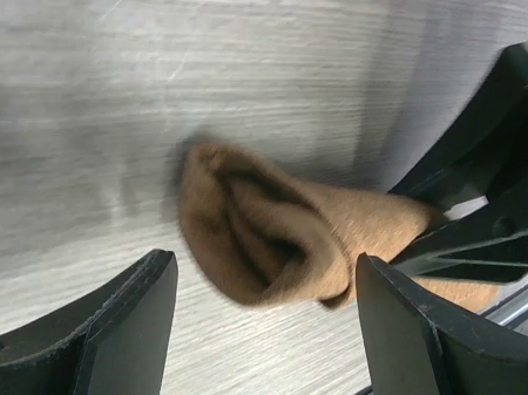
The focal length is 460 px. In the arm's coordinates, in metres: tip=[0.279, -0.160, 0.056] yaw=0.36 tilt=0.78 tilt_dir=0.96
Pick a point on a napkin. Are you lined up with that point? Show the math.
Napkin: pixel (275, 233)
Spot straight below the gripper: (209, 224)
Error right in the image ~ 0.014 m
Error up in the image ~ 0.000 m
Image right, in the arm's axes = (cos(yaw), sin(yaw)) = (cos(0.36), sin(0.36)) = (0.936, 0.352)
Image up, in the arm's axes = (-sin(yaw), cos(yaw)) = (-0.352, 0.936)
Move = error right * image right + error up * image up = 0.014 * (0.936, 0.352) + 0.000 * (-0.352, 0.936) = (0.013, 0.005) m
Target = tip + move = (0.279, -0.160) + (0.013, 0.005) = (0.292, -0.155) m
Length of the move = sqrt(0.013**2 + 0.005**2) = 0.014 m
Lined up (within 0.02 m)? 0.014 < 0.02, so yes
